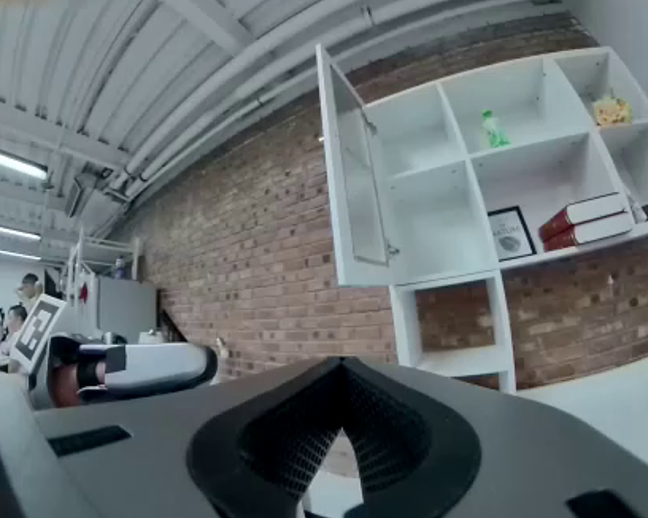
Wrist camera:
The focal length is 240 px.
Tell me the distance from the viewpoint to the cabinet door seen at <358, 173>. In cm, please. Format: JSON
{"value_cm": 54.7}
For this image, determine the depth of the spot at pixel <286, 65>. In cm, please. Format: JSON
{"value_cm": 108.8}
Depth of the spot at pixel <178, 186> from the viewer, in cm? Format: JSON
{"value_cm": 201.2}
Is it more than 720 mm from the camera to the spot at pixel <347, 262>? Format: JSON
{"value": false}
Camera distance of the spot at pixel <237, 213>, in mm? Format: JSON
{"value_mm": 1487}
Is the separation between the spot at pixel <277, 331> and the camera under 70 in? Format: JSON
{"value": true}
